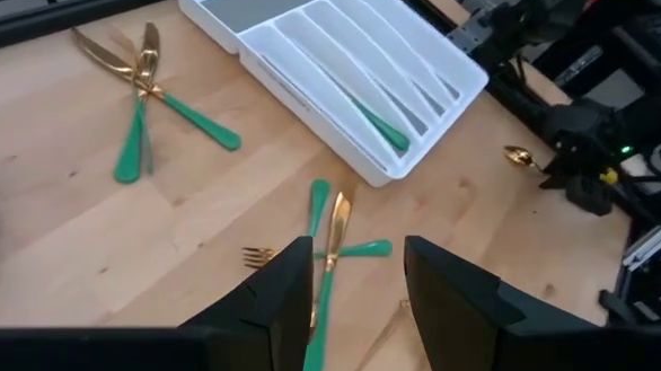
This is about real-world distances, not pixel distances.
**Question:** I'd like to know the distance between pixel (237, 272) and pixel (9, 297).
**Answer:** approx. 17.9cm

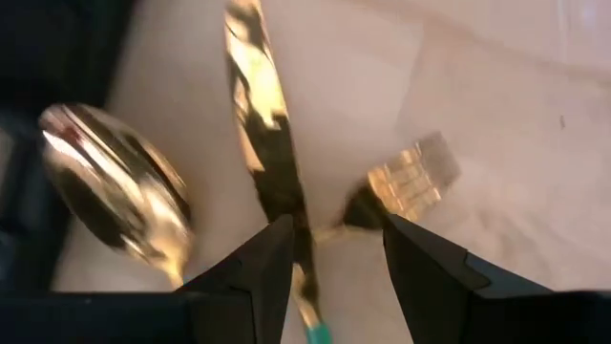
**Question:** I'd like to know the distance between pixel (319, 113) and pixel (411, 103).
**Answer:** approx. 4.0cm

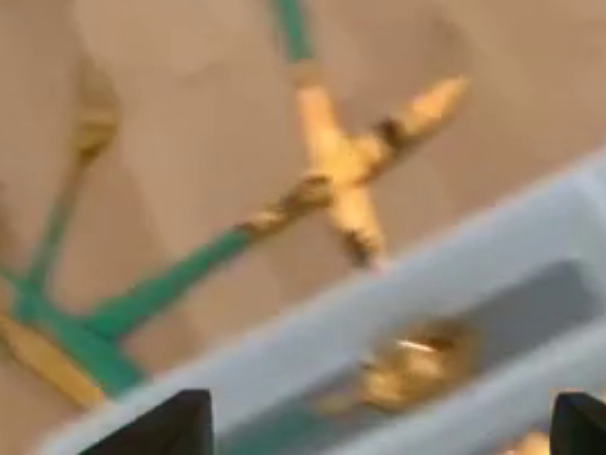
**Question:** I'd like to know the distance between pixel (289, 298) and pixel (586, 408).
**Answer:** approx. 26.2cm

